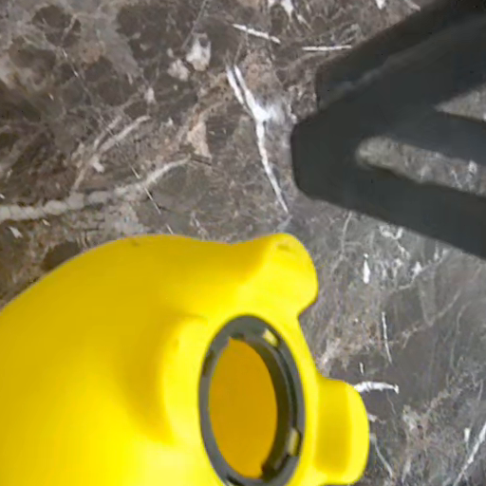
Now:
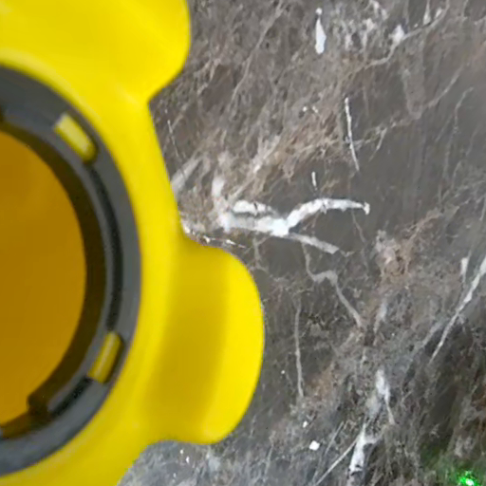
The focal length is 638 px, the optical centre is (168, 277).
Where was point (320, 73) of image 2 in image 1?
[366, 296]
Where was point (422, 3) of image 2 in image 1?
[433, 246]
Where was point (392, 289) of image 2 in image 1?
[415, 449]
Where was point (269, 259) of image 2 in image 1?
hidden
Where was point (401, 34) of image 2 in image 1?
[419, 268]
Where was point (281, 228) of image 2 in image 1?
hidden
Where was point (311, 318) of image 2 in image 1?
hidden
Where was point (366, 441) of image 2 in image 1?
out of view
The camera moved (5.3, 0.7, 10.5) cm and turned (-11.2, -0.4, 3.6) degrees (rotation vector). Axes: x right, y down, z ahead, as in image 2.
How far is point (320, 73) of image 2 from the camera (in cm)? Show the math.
Match in image 1: (366, 296)
Lens distortion: small, but non-square pixels can throw off triangulation
Estimated depth ≈ 24.1 cm
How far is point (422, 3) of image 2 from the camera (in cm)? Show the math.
Match in image 1: (433, 246)
Lens distortion: small, but non-square pixels can throw off triangulation
Estimated depth ≈ 27.3 cm
